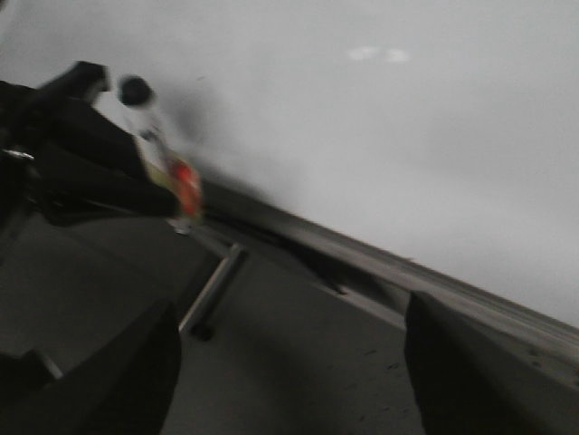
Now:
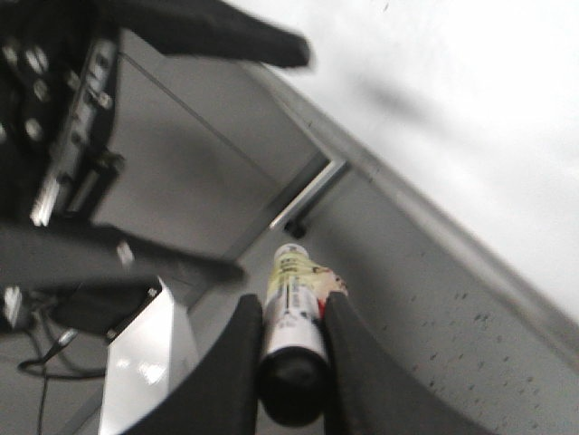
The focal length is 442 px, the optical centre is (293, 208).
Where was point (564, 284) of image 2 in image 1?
[363, 223]
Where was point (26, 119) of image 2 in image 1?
out of view
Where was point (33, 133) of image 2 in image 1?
out of view
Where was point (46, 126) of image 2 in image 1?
out of view
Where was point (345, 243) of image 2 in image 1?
[255, 332]
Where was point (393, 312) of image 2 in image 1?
[316, 386]
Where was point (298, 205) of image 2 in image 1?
[201, 306]
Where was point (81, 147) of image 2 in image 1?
out of view
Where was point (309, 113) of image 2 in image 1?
hidden
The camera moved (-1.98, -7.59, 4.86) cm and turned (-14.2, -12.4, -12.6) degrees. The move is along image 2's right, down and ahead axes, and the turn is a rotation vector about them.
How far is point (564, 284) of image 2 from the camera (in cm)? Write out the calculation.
In image 1: (363, 223)
Lens distortion: small
With the camera's turn undone = (363, 223) rotated by (14.2, 12.4, 12.6) degrees = (475, 138)
Parallax in y = 138 - 284 = -146 px
Pixels from centre = 138 - 208 = -70 px
Depth = (focal length * move down - pixels from centre * move ahead) / parallax = (442 * (-7.59) - (-70) * 4.86) / (-146) = (-3354.78 - (-340.2)) / (-146) = -3014.58 / (-146) = 20.6 cm
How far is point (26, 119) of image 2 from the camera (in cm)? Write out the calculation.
In image 1: out of view, so can't triangulate
Depth ≈ 14.2 cm
